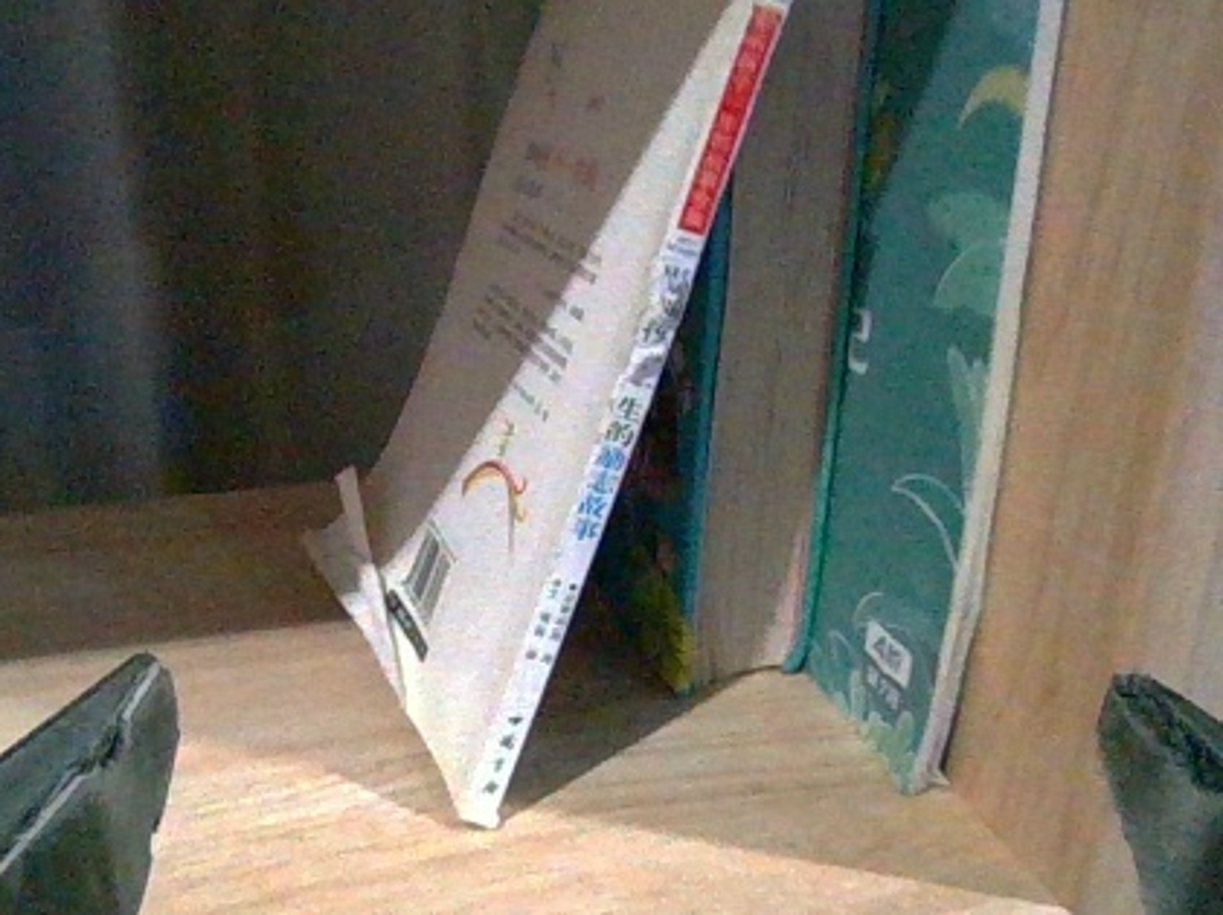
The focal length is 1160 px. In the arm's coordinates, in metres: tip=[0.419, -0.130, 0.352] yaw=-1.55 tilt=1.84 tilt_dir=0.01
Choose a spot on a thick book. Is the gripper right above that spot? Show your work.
Thick book: pixel (794, 248)
Where the gripper would land: below the image
Error right in the image: about 0.059 m
Error up in the image: about 0.199 m
Image right, in the arm's axes = (cos(yaw), sin(yaw)) = (cos(-1.55), sin(-1.55)) = (0.021, -1.000)
Image up, in the arm's axes = (-sin(yaw), cos(yaw)) = (1.000, 0.021)
Move = error right * image right + error up * image up = 0.059 * (0.021, -1.000) + 0.199 * (1.000, 0.021) = (0.200, -0.055) m
Goal = tip + move = (0.419, -0.130) + (0.200, -0.055) = (0.619, -0.185) m
Length of the move = sqrt(0.200^2 + (-0.055)^2) = 0.207 m
Lined up (within 0.02 m)? 0.207 >= 0.02, so no
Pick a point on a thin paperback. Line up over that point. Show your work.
Thin paperback: pixel (588, 393)
Where the gripper would land: below the image
Error right in the image: about 0.005 m
Error up in the image: about 0.157 m
Image right, in the arm's axes = (cos(yaw), sin(yaw)) = (cos(-1.55), sin(-1.55)) = (0.021, -1.000)
Image up, in the arm's axes = (-sin(yaw), cos(yaw)) = (1.000, 0.021)
Move = error right * image right + error up * image up = 0.005 * (0.021, -1.000) + 0.157 * (1.000, 0.021) = (0.157, -0.002) m
Goal = tip + move = (0.419, -0.130) + (0.157, -0.002) = (0.576, -0.132) m
Length of the move = sqrt(0.157^2 + (-0.002)^2) = 0.157 m
Lined up before moving (within 0.02 m)? 0.157 >= 0.02, so no
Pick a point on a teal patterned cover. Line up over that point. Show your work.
Teal patterned cover: pixel (945, 332)
Where the gripper would land: below the image
Error right in the image: about 0.085 m
Error up in the image: about 0.163 m
Image right, in the arm's axes = (cos(yaw), sin(yaw)) = (cos(-1.55), sin(-1.55)) = (0.021, -1.000)
Image up, in the arm's axes = (-sin(yaw), cos(yaw)) = (1.000, 0.021)
Move = error right * image right + error up * image up = 0.085 * (0.021, -1.000) + 0.163 * (1.000, 0.021) = (0.165, -0.082) m
Goal = tip + move = (0.419, -0.130) + (0.165, -0.082) = (0.584, -0.212) m
Length of the move = sqrt(0.165^2 + (-0.082)^2) = 0.184 m
Lined up before moving (within 0.02 m)? 0.184 >= 0.02, so no
